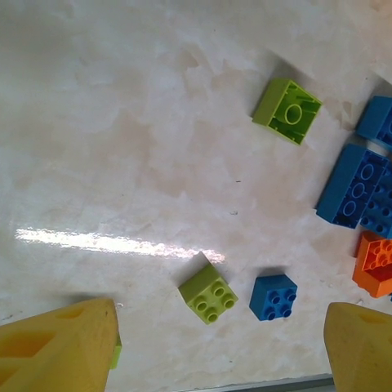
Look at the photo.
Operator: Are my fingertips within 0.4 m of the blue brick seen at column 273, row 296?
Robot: Yes.
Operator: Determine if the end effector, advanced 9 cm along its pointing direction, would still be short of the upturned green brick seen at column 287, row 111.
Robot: Yes.
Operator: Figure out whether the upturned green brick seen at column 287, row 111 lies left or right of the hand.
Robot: Right.
